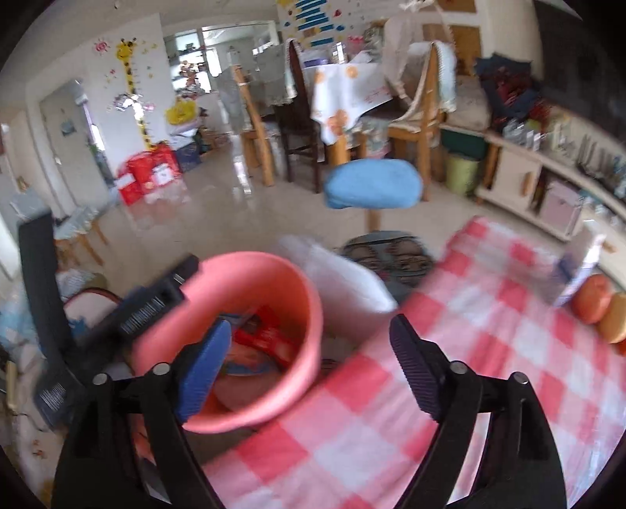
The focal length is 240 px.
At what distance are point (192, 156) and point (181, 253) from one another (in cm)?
183.5

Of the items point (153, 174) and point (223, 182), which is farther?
point (153, 174)

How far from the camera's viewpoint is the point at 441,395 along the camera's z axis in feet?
0.20

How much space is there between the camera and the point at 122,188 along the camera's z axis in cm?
201.6

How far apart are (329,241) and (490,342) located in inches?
37.24

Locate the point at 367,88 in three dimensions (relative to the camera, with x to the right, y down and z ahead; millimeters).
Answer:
(298, -851, 979)

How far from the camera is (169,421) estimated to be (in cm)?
4.7

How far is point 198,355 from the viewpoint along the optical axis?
80 millimetres

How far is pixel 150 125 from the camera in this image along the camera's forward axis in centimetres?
215.5

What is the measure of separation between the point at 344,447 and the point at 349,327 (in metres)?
0.17

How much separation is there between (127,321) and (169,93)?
3.35m

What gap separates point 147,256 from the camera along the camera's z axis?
4.418 feet

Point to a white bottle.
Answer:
[583,259]

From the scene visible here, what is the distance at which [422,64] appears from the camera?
0.79 meters

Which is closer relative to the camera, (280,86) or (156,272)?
(280,86)

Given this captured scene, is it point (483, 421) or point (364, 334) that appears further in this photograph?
point (364, 334)

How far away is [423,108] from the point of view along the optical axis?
0.93 m

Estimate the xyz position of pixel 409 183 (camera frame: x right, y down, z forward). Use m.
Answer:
(0.265, -0.191, 0.577)
